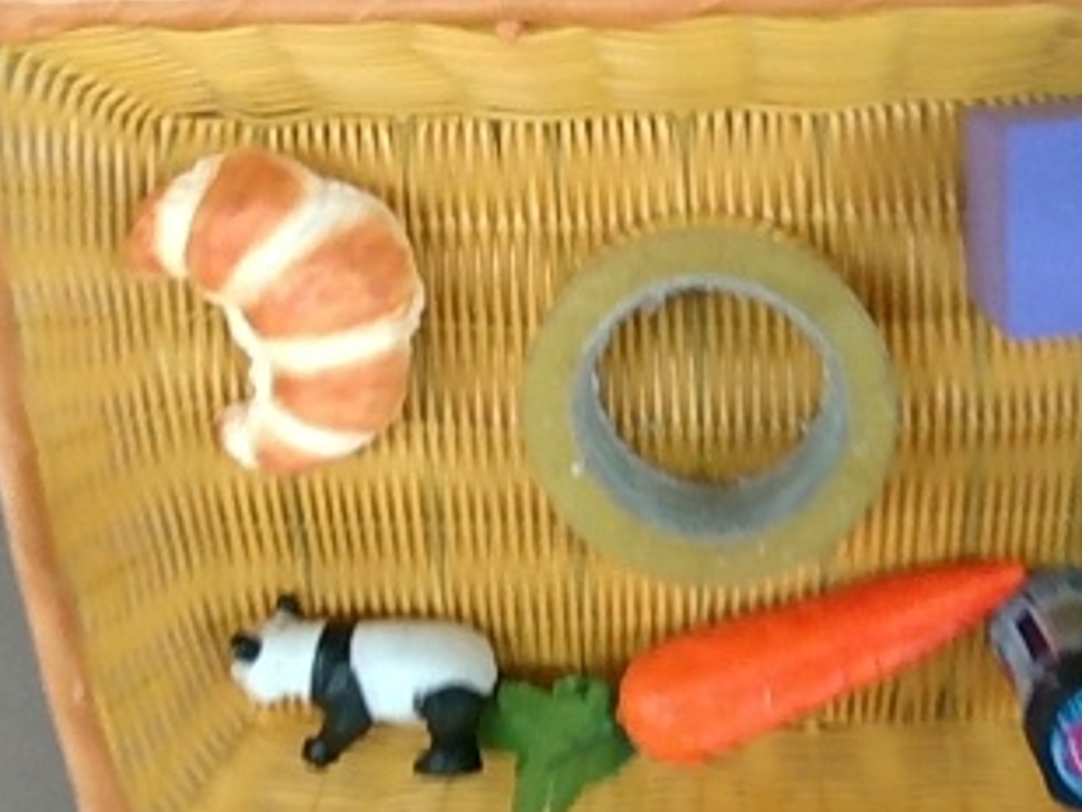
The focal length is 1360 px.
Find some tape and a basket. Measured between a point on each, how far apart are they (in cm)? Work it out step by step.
Tape: pixel (670, 526), depth ≈ 42.1 cm
Basket: pixel (537, 124), depth ≈ 43.0 cm
Gap in the image plane ≈ 13.4 cm
Depth gap = 43.0 − 42.1 = 0.9 cm
Distance = √(gap in the image plane² + depth gap²) = √(13.4² + 0.9²) = 13.4 cm
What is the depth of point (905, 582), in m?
0.457
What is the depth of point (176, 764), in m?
0.457
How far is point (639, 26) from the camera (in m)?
0.372
